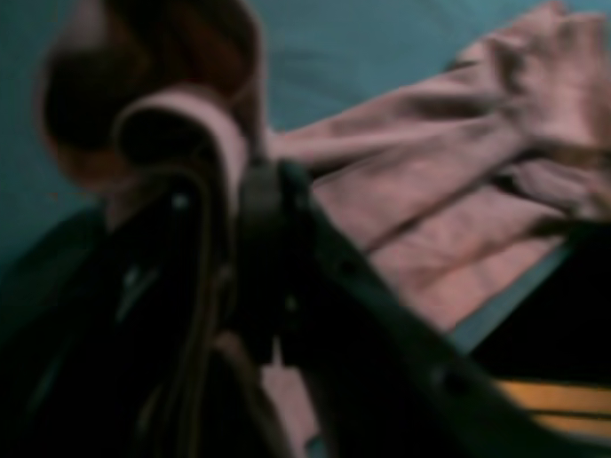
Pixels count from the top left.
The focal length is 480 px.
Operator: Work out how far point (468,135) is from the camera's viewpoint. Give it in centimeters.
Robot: 36.7 centimetres
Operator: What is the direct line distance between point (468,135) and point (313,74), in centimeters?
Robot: 13.2 centimetres
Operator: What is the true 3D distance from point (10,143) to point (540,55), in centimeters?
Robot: 40.4 centimetres
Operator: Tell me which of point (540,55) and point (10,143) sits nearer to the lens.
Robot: point (10,143)
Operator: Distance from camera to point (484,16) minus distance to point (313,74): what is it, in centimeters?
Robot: 12.0 centimetres
